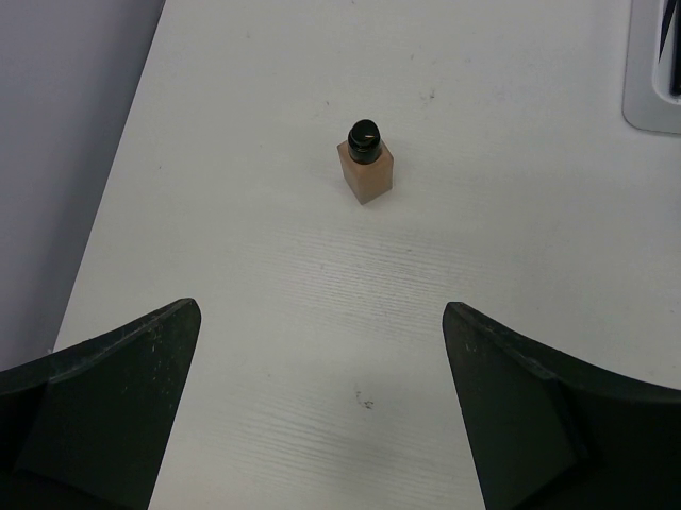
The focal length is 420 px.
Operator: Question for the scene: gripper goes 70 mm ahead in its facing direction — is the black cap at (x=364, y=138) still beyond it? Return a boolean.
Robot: true
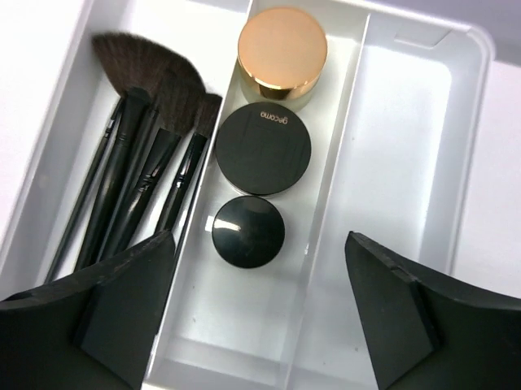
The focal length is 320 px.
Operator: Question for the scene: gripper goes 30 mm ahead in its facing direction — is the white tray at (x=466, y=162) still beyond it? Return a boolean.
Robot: true
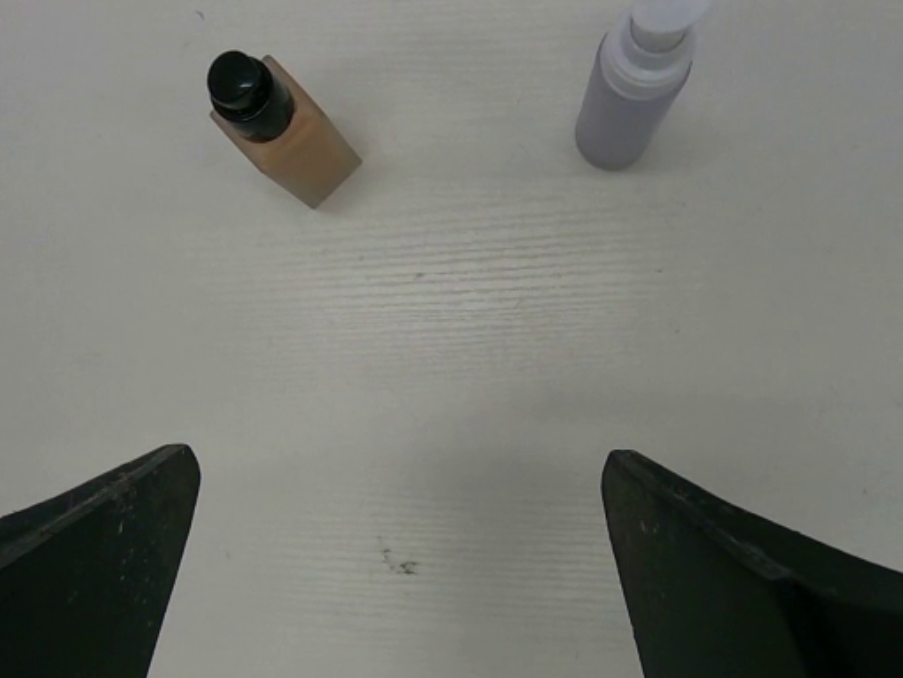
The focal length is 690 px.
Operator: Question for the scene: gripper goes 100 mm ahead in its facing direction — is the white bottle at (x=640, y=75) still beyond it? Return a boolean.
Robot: true
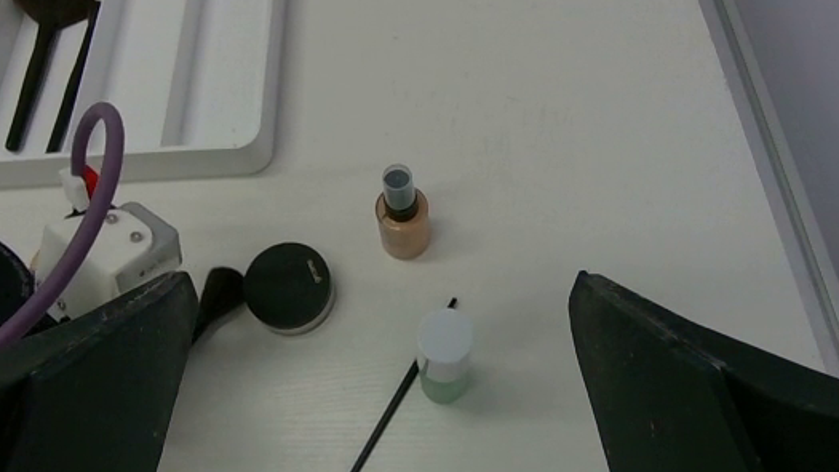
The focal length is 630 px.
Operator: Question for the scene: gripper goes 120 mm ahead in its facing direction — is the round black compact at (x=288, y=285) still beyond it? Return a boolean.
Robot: true
